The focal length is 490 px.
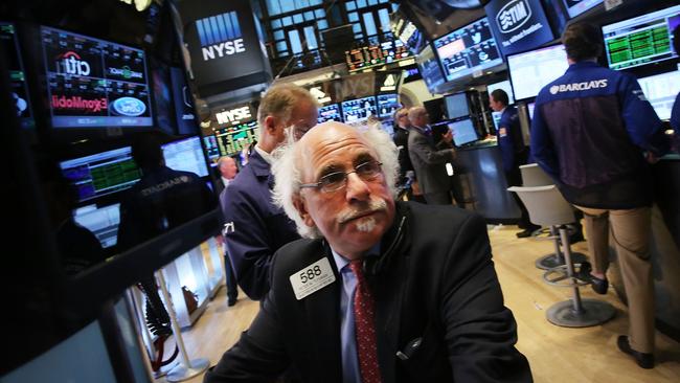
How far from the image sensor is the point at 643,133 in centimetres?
265

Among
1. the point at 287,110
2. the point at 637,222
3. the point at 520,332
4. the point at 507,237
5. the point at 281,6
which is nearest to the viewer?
the point at 287,110

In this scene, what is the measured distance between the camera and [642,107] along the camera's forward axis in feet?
8.75

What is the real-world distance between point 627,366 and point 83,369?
9.43 feet

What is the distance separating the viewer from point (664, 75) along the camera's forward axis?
366cm

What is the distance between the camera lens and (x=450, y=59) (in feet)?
24.7

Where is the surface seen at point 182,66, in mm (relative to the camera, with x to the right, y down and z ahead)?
(-385, -306, 1201)

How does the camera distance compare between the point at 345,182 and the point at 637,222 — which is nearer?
the point at 345,182

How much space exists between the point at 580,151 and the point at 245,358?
246 centimetres

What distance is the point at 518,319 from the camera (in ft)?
12.6

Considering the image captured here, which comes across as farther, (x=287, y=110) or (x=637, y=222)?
(x=637, y=222)

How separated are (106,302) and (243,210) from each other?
1323 mm

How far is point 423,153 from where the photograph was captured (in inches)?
263

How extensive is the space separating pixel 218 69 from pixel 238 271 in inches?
183

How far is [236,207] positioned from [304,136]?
66 cm

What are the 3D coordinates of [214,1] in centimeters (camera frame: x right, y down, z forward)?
(-157, -239, 617)

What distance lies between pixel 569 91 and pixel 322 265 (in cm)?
230

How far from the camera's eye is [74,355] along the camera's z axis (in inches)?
60.8

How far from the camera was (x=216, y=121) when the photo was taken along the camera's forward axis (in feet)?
40.1

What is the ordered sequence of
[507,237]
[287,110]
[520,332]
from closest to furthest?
1. [287,110]
2. [520,332]
3. [507,237]

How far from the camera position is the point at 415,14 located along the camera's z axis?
28.2 ft

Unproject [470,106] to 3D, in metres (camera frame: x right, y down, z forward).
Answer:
(2.19, -1.43, 8.24)

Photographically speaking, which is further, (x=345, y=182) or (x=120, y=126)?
(x=345, y=182)
